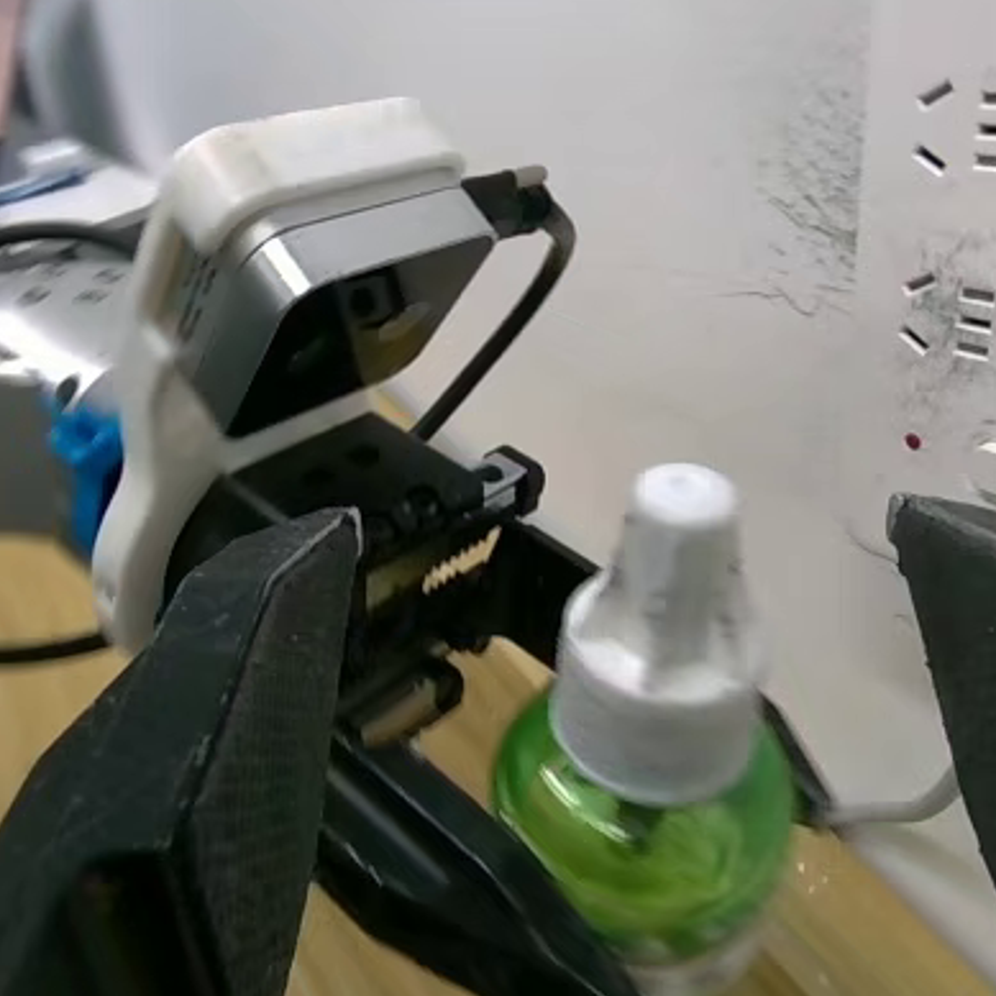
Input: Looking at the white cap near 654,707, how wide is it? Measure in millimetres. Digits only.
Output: 25
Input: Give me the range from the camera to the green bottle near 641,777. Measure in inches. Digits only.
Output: 5.1
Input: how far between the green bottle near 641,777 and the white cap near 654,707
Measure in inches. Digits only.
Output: 0.5
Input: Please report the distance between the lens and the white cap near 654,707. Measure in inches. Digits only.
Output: 4.8
